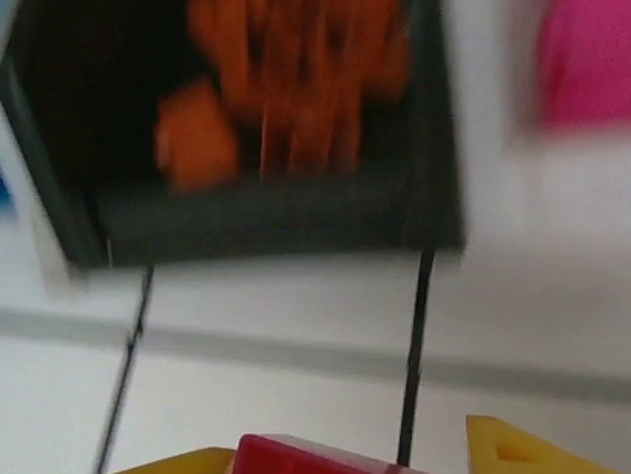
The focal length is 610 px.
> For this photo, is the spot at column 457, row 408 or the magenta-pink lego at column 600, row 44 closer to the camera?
The magenta-pink lego at column 600, row 44
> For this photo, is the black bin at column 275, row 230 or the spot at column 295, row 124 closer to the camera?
The black bin at column 275, row 230
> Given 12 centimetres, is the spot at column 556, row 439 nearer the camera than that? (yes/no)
No
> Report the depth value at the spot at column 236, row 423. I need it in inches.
Roughly 7.6 inches
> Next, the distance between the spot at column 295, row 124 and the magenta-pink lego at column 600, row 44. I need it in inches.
Roughly 3.6 inches
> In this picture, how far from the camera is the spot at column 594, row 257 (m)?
Roughly 0.179 metres
